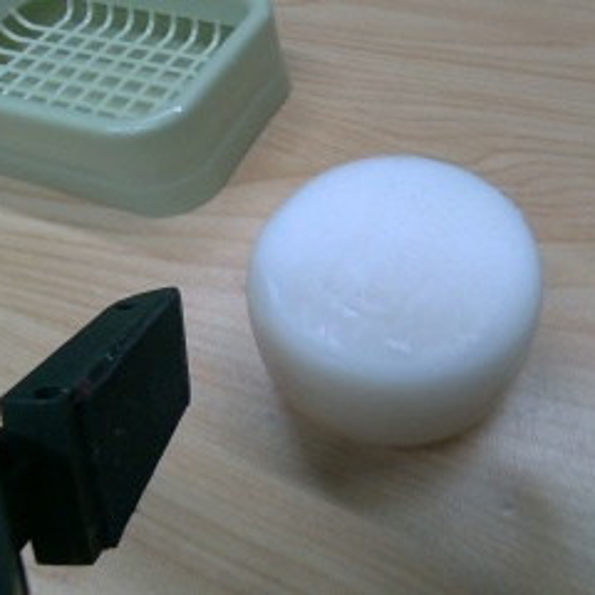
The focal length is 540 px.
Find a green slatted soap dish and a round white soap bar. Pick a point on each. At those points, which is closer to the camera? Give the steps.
Green slatted soap dish: at (107, 100), depth ≈ 18.5 cm
Round white soap bar: at (392, 288), depth ≈ 11.0 cm
Comparison: 11.0 < 18.5
Answer: round white soap bar
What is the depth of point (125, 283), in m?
0.16
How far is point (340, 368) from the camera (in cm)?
10.4
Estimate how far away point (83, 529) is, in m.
0.07
